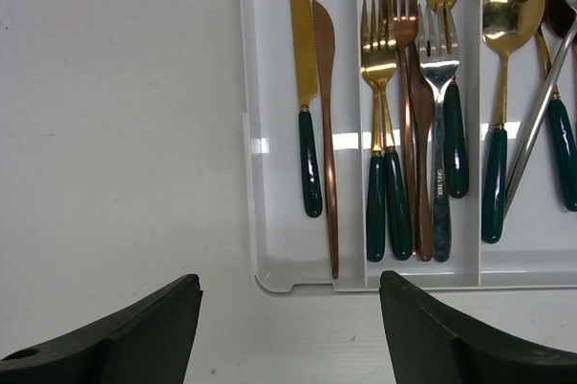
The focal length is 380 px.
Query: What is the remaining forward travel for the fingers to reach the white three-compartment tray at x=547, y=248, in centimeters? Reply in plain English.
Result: The fingertips would draw level with the white three-compartment tray at x=547, y=248 after a forward move of 9.2cm.
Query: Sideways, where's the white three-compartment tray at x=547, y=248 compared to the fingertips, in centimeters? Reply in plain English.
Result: The side offset from the fingertips to the white three-compartment tray at x=547, y=248 works out to 19.4cm to the right.
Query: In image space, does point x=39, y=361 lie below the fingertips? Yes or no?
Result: Yes.
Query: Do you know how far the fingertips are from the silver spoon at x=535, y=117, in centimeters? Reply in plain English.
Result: The distance from the fingertips to the silver spoon at x=535, y=117 is 23.4cm.
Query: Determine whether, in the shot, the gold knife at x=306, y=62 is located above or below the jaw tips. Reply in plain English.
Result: In the shot, the gold knife at x=306, y=62 is above the jaw tips.
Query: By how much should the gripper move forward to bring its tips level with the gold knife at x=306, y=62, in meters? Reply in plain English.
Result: The remaining forward travel before the fingers are even with the gold knife at x=306, y=62 is 0.202m.
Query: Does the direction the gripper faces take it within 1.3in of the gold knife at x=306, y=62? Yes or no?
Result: Yes.
